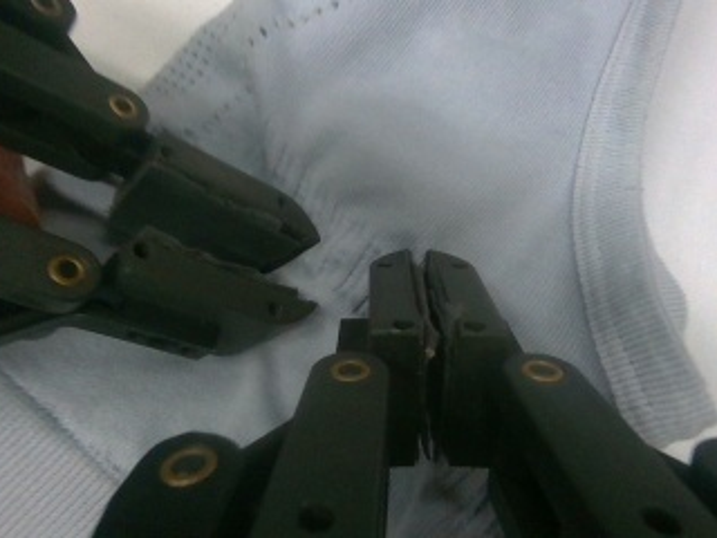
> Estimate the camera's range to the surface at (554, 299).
around 3.9 in
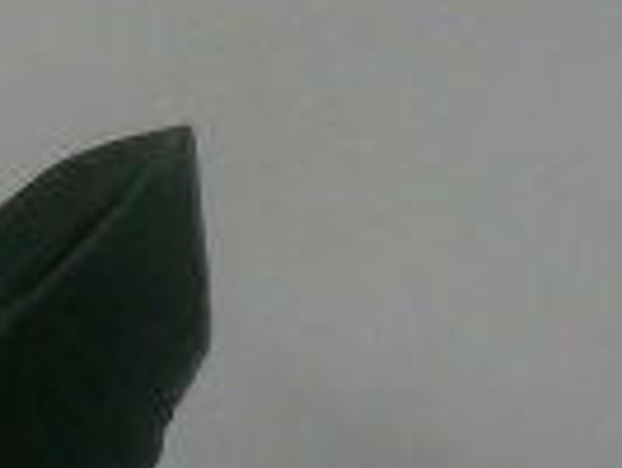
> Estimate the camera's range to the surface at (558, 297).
around 8.4 in
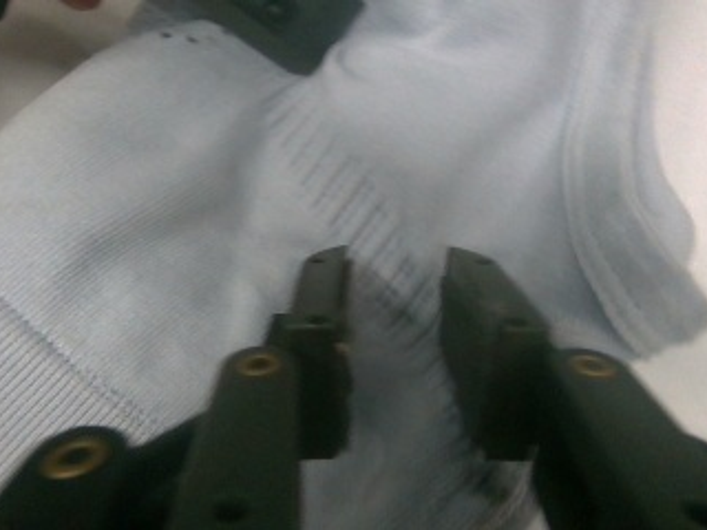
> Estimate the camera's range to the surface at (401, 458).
around 3.6 in
